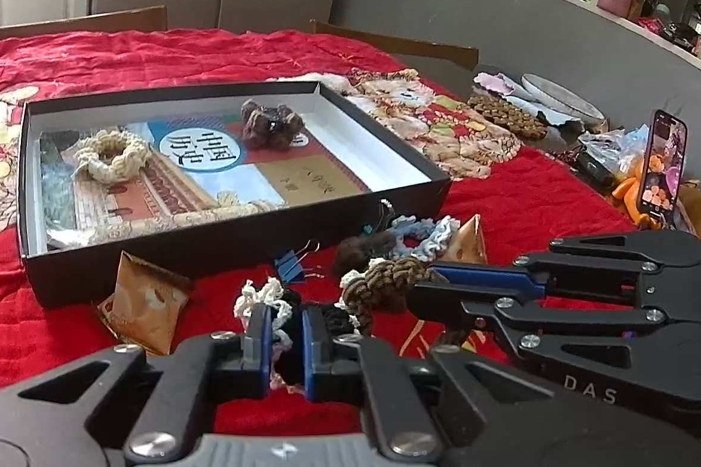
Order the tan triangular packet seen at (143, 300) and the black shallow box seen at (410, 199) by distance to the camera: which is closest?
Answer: tan triangular packet
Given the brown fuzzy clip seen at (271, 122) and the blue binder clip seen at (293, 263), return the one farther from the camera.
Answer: brown fuzzy clip
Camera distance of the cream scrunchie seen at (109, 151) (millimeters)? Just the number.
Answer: 355
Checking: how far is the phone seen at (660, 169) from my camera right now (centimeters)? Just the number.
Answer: 43.7
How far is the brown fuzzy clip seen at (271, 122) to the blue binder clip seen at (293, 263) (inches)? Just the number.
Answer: 6.2
